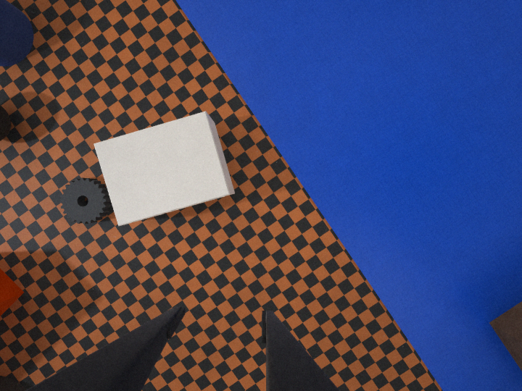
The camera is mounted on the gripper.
> Where does the gear sit, left or right, with respect to the gripper?
left
> tcp to the spot at [42, 340] along the approach axis, how far
Measure in meters. A rough figure will do.
0.11 m
> What tool-frame translation puts the tip on the box at [164, 168] in meters? A rough figure will do.
0.06 m left, 0.08 m up, 0.07 m forward
> From the tips of the fingers, how far forward along the approach axis is the gear in meters? A rough figure will do.
0.10 m
> How much space is there between your fingertips and the spot at [72, 56] in meters? A rough figure will do.
0.27 m
> How far across, left or right, is the spot at [42, 340] from the jaws in meters? A rough figure will do.
0.19 m left
> Is the spot at [191, 307] within 0.05 m of the gripper's line of approach?
no
> Where does the spot at [42, 340] lie vertically with respect to the gripper's line of approach, according to the wrist camera in meters? A rough figure will do.
0.08 m down
